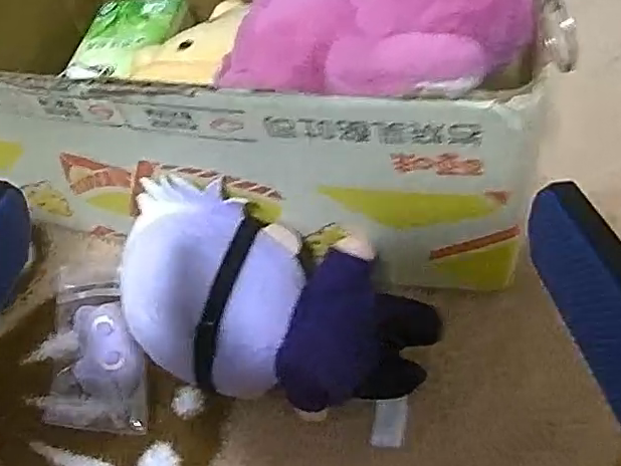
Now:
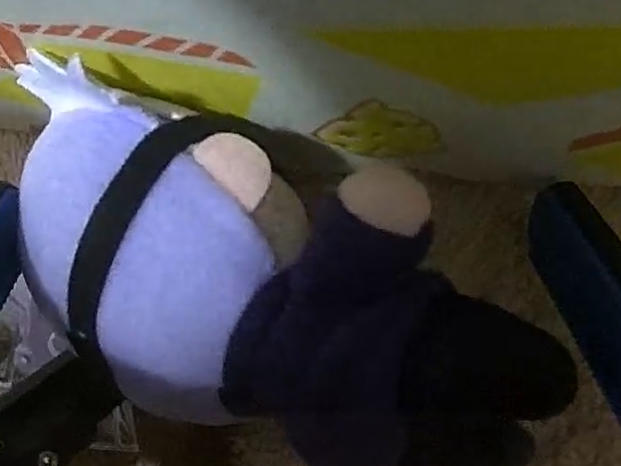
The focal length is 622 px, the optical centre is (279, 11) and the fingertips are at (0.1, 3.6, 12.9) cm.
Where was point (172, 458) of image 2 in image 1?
[181, 438]
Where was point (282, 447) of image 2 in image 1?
[260, 424]
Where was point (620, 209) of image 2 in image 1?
[462, 302]
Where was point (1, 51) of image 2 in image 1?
[132, 176]
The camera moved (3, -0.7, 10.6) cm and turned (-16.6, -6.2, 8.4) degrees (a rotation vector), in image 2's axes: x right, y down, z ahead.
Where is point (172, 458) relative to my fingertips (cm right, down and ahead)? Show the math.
Match in image 1: (181, 438)
Lens distortion: too large to triangulate
Depth by eye: about 11.8 cm
Right of the camera: about -2.6 cm
Down from the camera: about 10.6 cm
From the fingertips = (right, down, depth) - fingertips = (-2.6, 10.6, 11.8) - (0.1, 3.6, 12.9) = (-2.7, 7.0, -1.1) cm
Is that point where the fingertips would close? no
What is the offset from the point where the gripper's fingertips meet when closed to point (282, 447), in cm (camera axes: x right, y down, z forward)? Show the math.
Match in image 1: (260, 424)
Lens distortion: too large to triangulate
Depth by eye: about 11.1 cm
Right of the camera: about 0.1 cm
Down from the camera: about 9.5 cm
From the fingertips = (right, down, depth) - fingertips = (0.1, 9.5, 11.1) - (0.1, 3.6, 12.9) = (0.0, 5.9, -1.8) cm
Is that point where the fingertips would close? no
